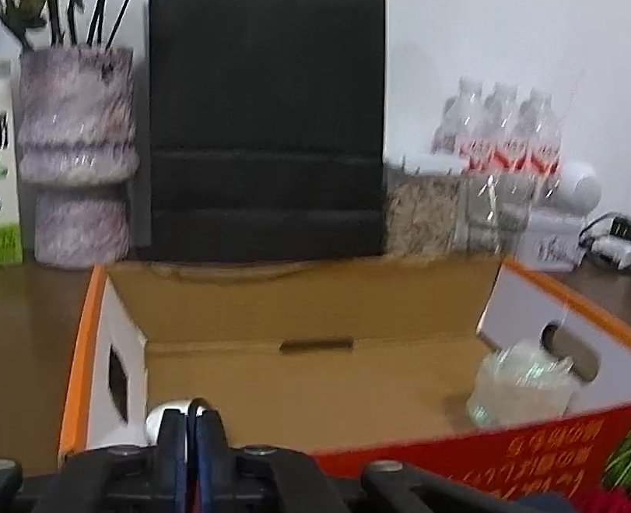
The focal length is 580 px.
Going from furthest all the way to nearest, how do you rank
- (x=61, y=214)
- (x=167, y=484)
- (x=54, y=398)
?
1. (x=61, y=214)
2. (x=54, y=398)
3. (x=167, y=484)

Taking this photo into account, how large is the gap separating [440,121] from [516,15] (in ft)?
0.670

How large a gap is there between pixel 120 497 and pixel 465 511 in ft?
0.185

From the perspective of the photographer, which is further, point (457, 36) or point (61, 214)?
point (457, 36)

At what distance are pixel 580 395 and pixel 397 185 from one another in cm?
35.8

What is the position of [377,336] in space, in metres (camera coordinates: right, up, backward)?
(0.051, -0.064, -0.466)

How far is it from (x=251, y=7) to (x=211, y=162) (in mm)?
173

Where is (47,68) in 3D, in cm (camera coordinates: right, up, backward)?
(-26.2, 19.5, -52.2)

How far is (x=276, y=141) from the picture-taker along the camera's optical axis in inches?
24.20

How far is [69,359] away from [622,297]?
604mm

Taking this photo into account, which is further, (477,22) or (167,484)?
(477,22)

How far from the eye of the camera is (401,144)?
772 millimetres

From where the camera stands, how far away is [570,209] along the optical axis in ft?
2.623

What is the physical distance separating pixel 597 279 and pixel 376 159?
33.2cm

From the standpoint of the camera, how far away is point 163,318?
0.412m

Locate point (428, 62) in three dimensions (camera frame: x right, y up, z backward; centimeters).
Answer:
(16.0, 25.8, -74.9)

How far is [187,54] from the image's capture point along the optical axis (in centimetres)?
57.0

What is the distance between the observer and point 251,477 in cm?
9.9

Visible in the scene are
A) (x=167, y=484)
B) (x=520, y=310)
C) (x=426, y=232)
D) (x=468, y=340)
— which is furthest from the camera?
(x=426, y=232)

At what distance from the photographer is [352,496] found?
3.64 inches

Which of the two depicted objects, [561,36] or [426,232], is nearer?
[426,232]

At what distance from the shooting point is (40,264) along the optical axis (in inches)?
23.64

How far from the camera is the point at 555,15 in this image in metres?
0.775
